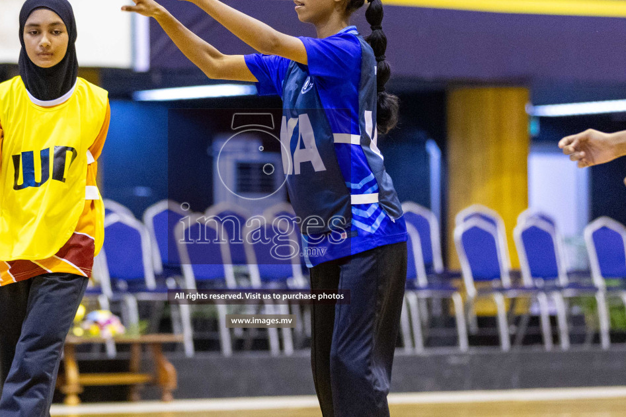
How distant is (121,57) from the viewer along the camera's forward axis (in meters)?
20.0

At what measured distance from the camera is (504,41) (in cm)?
2253

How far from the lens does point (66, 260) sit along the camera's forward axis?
21.7ft

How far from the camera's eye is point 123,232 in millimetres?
18820

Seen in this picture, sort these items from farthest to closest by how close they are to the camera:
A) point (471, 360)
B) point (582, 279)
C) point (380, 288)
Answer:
point (582, 279), point (471, 360), point (380, 288)

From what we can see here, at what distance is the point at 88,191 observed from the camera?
266 inches

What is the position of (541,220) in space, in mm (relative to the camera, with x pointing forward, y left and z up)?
(22277, -1907, -99)

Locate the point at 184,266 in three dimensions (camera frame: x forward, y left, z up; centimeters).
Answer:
(1923, 93, -42)

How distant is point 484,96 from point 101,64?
5903 millimetres

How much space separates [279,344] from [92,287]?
2.65 metres

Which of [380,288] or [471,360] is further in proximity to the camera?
[471,360]

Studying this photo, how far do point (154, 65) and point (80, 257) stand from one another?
44.2 ft

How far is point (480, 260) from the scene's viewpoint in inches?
831

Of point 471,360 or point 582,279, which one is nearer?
point 471,360

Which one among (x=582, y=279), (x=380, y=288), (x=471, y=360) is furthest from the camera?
(x=582, y=279)

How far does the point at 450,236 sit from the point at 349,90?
66.1 ft

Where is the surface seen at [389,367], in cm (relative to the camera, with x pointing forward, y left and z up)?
(640, -18, -38)

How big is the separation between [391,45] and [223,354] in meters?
4.20

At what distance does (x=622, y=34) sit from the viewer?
23.1 m

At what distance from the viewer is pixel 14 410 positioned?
20.7 ft

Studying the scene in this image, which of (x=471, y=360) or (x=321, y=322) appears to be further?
(x=471, y=360)

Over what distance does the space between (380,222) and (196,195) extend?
21909 millimetres

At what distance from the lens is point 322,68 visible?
6.13 meters
